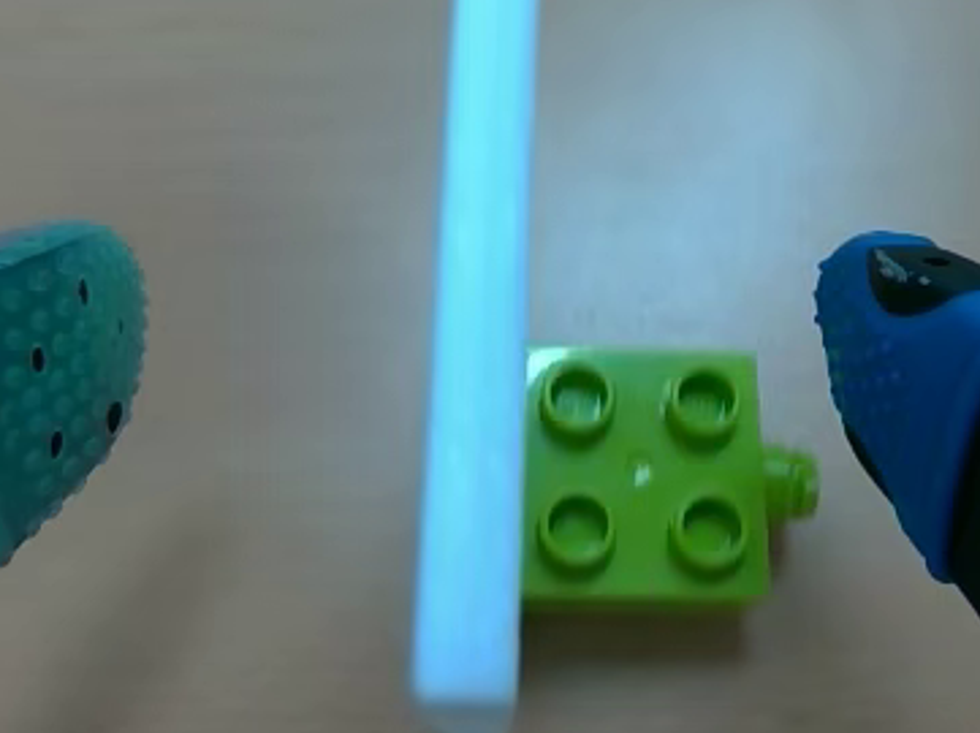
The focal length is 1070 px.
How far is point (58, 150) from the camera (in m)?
0.175
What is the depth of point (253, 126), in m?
0.179
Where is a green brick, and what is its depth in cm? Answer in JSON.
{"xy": [644, 476], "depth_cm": 14.0}
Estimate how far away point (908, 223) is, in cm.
17.6
